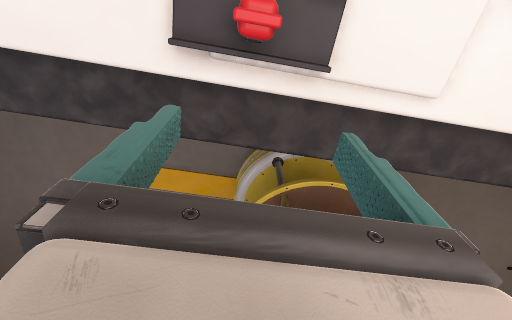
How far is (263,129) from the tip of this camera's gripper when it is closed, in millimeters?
301

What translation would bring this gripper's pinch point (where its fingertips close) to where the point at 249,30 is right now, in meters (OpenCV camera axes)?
(-0.011, -0.131, 0.117)

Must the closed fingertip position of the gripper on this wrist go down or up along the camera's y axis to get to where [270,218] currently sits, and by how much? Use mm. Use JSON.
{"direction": "down", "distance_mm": 33}

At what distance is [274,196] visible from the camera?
2.846ft

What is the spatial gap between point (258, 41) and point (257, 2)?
0.165ft

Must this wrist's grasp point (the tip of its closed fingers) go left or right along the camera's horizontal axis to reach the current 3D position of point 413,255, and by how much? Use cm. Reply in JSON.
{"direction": "right", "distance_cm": 3.8}

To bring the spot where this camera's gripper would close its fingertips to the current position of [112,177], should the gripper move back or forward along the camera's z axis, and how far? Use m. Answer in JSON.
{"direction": "back", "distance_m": 0.090}

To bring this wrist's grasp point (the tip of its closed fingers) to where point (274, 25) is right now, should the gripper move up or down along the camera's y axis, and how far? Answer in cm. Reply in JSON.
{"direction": "up", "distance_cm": 13.3}

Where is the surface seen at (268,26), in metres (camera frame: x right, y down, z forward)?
(0.014, -0.150, 0.296)

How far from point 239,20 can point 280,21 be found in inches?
1.80

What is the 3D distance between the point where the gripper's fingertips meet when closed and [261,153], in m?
0.955

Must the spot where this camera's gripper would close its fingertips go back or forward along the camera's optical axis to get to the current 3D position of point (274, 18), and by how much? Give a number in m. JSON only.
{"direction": "forward", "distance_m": 0.106}

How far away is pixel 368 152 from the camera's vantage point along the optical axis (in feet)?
0.512

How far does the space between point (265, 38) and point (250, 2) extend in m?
0.040

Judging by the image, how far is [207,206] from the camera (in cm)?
7.2

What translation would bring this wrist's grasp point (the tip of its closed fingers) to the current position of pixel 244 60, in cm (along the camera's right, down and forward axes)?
(-2.0, -12.6, 19.5)

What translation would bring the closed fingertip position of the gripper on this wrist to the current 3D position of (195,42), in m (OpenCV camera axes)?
(-0.082, -0.136, 0.159)

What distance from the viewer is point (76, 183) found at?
0.086 metres

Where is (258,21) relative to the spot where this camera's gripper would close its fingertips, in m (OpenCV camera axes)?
(0.000, -0.136, 0.108)

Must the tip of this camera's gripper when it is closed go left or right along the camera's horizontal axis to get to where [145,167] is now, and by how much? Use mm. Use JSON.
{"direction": "left", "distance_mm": 53}
